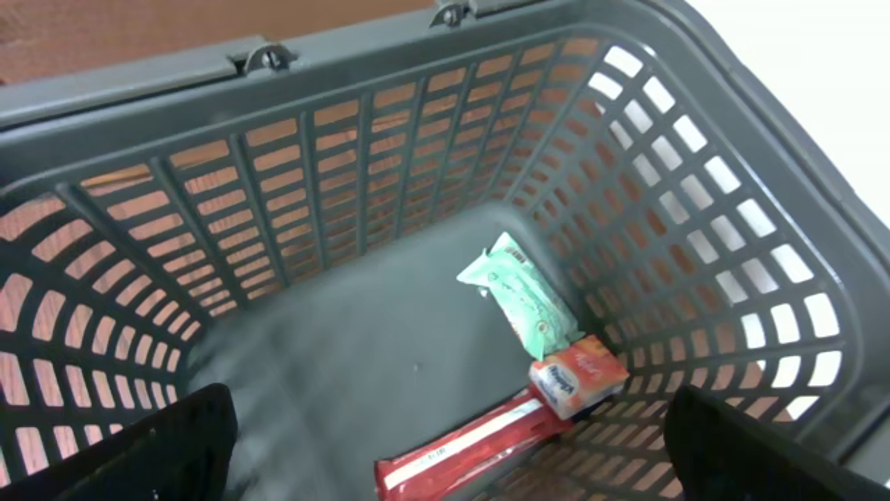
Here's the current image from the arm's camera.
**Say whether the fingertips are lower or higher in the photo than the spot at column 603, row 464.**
Higher.

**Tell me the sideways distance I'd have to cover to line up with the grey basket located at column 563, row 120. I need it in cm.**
Right: 9.3 cm.

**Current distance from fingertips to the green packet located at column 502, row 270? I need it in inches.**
Around 13.3 in.

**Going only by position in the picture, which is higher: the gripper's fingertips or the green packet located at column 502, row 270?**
The green packet located at column 502, row 270.

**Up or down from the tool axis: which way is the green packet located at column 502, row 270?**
Down.

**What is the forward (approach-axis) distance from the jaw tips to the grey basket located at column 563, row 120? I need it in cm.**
Around 30.2 cm.

